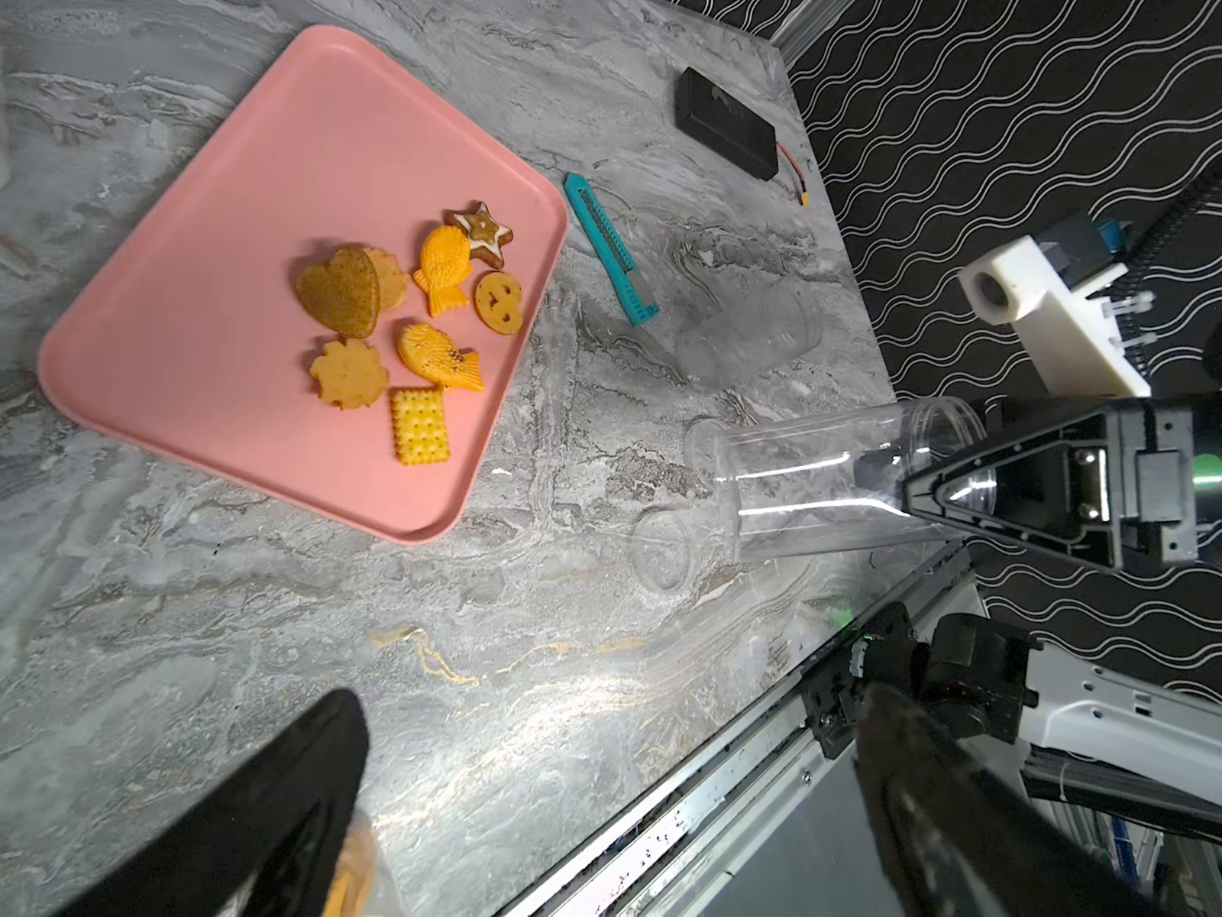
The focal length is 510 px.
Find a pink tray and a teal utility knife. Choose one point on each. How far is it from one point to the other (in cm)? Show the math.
Pink tray: pixel (180, 348), depth ~ 28.4 cm
Teal utility knife: pixel (638, 300), depth ~ 47.0 cm
Difference in the image plane ~ 27.2 cm
Depth difference = 47.0 - 28.4 = 18.6 cm
Straight-line distance = sqrt(difference in the image plane**2 + depth difference**2) = sqrt(27.2**2 + 18.6**2) = 33.0 cm
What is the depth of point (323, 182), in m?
0.350
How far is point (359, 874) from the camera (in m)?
0.248
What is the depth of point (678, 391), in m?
0.489
